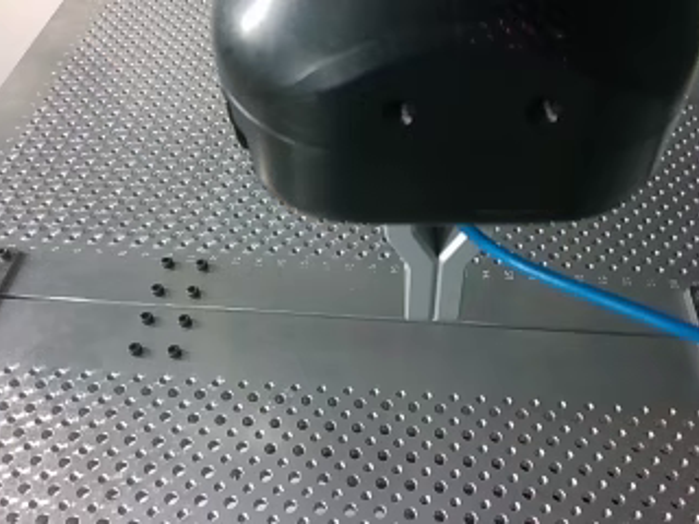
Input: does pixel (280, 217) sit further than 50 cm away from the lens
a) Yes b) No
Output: a) Yes
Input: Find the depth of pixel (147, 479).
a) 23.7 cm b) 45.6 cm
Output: b) 45.6 cm
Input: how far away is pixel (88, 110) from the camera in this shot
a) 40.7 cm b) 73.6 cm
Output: b) 73.6 cm
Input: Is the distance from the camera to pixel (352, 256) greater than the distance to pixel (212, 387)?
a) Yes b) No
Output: a) Yes
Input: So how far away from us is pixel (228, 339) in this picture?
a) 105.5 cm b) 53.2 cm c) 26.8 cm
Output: b) 53.2 cm
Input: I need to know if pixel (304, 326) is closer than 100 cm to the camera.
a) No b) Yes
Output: b) Yes
